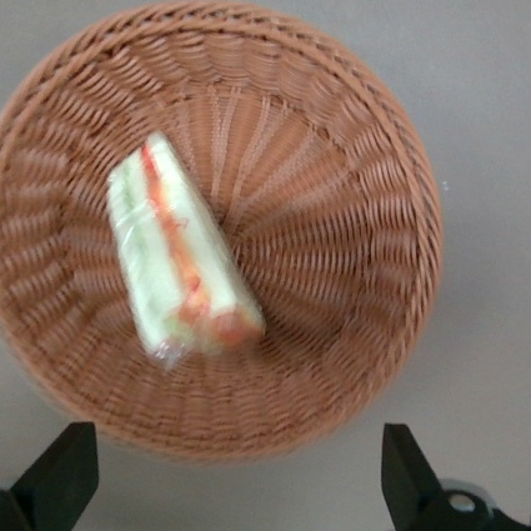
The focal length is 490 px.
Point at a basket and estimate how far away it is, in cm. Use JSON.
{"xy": [376, 169], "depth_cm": 31.3}
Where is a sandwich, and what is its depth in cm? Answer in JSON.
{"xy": [180, 253], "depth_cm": 25.3}
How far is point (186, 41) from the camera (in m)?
0.280
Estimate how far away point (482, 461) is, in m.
0.402
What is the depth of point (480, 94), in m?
0.325
